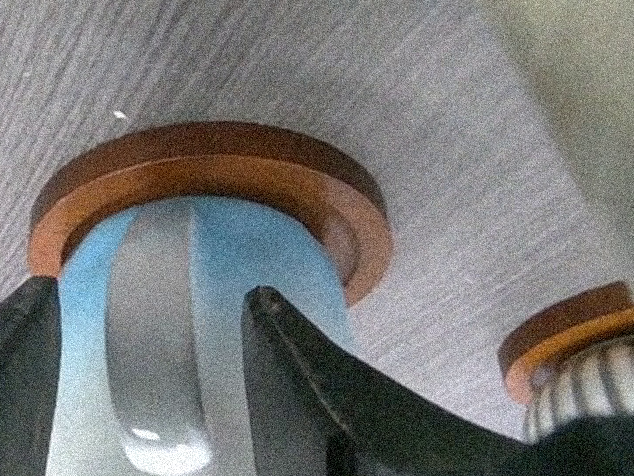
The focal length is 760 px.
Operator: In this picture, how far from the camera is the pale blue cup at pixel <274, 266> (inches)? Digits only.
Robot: 7.6
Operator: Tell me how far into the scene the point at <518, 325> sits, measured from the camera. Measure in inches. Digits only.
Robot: 12.4
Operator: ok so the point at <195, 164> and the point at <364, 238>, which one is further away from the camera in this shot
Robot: point at <364, 238>
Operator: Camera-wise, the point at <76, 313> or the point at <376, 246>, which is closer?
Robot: point at <76, 313>
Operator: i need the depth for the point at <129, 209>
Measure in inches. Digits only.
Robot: 7.9
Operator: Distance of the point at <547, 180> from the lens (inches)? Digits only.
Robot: 9.2
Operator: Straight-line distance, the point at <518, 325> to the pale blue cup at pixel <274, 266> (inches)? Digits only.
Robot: 5.9
